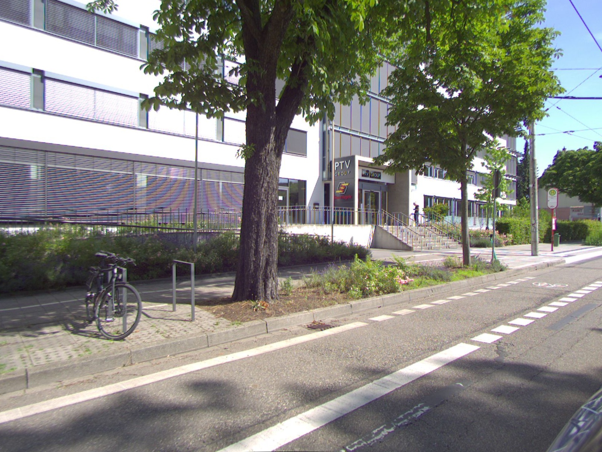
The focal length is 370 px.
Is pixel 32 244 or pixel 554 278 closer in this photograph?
pixel 32 244

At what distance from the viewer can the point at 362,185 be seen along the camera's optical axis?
1001 inches

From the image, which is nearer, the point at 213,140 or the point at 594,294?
the point at 213,140

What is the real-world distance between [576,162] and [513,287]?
32.7m

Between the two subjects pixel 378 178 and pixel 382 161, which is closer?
pixel 382 161

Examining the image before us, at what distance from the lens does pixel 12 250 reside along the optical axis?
8824 millimetres

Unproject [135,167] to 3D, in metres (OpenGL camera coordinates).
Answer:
(-7.51, 2.57, -16.76)

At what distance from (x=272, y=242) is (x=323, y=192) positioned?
13.1 m

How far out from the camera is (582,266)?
14.3 metres

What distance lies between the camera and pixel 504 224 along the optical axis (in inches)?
1027

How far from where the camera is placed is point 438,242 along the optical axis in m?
22.6

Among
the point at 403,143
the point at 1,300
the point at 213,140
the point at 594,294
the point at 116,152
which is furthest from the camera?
the point at 116,152

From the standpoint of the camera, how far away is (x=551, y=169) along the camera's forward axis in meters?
35.9

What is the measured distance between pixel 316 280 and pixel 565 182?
41246 mm

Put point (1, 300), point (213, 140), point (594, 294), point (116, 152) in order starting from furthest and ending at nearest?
point (116, 152)
point (594, 294)
point (1, 300)
point (213, 140)

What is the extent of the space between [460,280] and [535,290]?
1734 mm

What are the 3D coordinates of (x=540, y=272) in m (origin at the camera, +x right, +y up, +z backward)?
(8.19, -1.51, -12.94)

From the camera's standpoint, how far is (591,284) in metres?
10.0

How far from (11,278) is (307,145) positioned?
18699 mm

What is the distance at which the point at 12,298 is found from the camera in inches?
279

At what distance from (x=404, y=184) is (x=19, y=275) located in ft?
78.4

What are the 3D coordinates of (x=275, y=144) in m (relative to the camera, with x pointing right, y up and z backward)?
(-1.53, 4.68, -22.25)

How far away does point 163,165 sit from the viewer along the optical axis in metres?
17.6
